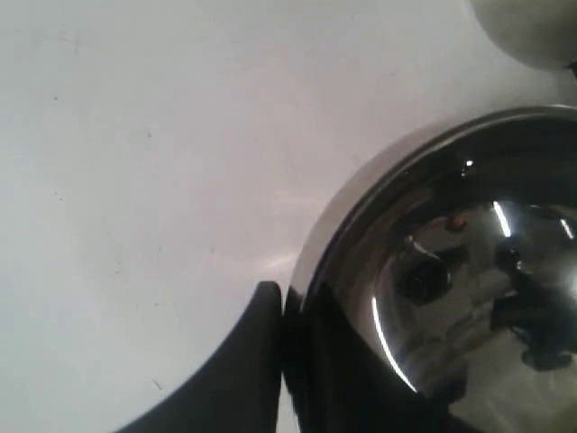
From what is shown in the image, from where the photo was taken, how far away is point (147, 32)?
142mm

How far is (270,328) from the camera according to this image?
91 millimetres

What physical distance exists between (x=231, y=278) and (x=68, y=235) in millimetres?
53

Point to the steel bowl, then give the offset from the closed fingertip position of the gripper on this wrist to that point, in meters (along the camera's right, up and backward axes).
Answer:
[451, 270], offset (0.048, 0.009, -0.017)

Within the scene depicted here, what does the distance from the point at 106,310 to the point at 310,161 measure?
0.083m

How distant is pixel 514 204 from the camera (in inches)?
5.44

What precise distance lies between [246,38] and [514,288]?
0.381ft

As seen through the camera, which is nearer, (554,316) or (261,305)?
(261,305)

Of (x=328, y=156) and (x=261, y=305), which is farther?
(x=328, y=156)

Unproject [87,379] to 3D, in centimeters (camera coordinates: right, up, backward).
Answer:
(-6.5, -5.9, -14.5)

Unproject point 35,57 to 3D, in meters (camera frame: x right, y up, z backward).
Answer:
(-0.077, 0.042, -0.137)

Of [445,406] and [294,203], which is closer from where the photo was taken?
[445,406]

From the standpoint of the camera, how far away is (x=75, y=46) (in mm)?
139

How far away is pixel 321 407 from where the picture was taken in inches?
2.56

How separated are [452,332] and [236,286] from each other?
0.229 feet

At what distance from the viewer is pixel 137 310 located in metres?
0.147

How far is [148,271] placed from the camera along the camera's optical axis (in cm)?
14.6

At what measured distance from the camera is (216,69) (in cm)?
14.6
